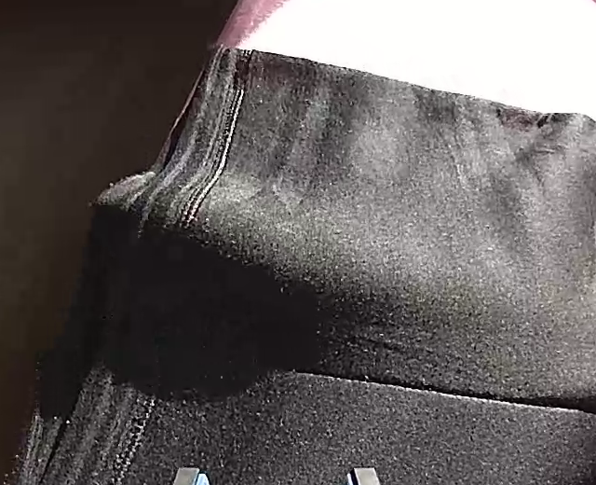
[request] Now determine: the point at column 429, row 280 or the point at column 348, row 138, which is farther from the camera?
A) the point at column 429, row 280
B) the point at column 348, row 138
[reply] B
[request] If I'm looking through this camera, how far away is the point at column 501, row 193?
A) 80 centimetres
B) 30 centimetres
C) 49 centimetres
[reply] B
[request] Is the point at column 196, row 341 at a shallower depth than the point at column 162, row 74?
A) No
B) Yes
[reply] B
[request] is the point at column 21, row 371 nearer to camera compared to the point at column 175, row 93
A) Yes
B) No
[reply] A
